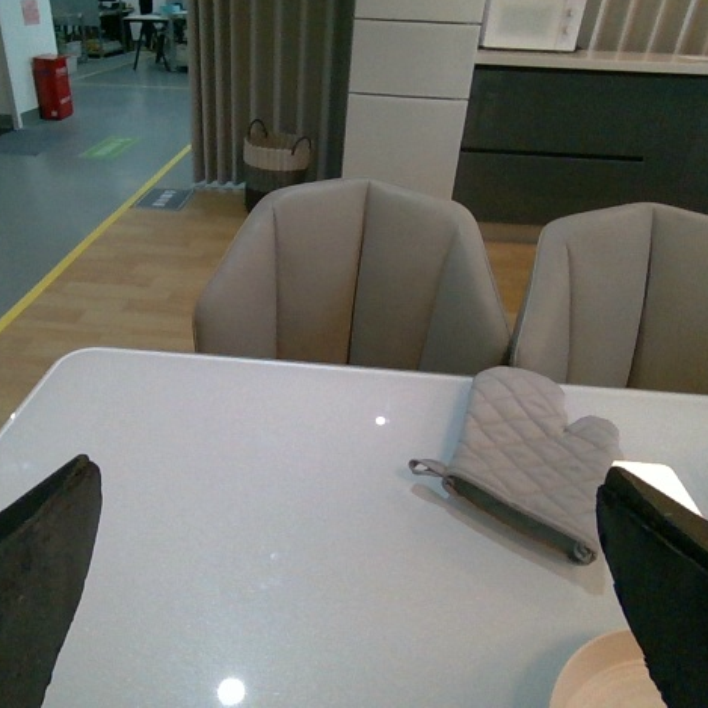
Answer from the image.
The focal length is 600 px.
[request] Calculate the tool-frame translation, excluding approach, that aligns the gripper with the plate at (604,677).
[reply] Right 8.3 inches, down 13.2 inches
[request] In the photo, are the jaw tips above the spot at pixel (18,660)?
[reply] Yes
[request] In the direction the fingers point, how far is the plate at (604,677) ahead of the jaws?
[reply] 6.7 inches
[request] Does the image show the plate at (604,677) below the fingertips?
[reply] Yes
